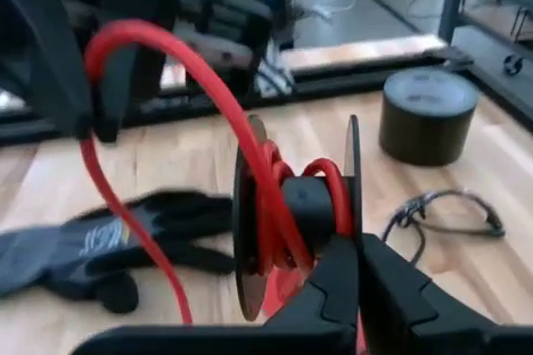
Question: In a horizontally flipped copy of this photo, which side would the spool near x=429, y=96 be on compared with the dark disc near x=249, y=282, right or left? Answer in JSON.
Answer: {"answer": "left"}

Question: If a radar at the camera scanned the scene, which of the spool near x=429, y=96 or the dark disc near x=249, y=282 would give the shorter echo delay? Answer in JSON.
Answer: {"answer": "the dark disc"}

Question: To avoid crossing, the arm entering from the image's right edge should take which object, the spool near x=429, y=96 or the dark disc near x=249, y=282? Answer in JSON.
Answer: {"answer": "the spool"}

Question: If the only one of the dark disc near x=249, y=282 and the spool near x=429, y=96 left unmoved is the one nearest the lens, is the spool near x=429, y=96 left unmoved? Answer in JSON.
Answer: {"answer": "no"}

